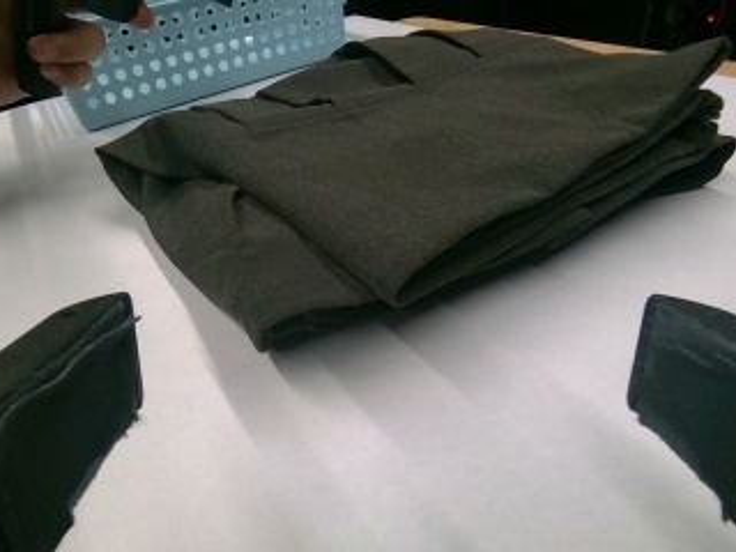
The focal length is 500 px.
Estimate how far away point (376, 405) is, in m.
0.169
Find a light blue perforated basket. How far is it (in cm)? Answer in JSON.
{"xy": [221, 44], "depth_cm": 44.3}
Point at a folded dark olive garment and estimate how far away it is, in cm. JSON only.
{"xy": [428, 162], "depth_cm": 20.6}
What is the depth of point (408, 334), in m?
0.193
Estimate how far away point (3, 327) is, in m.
0.230
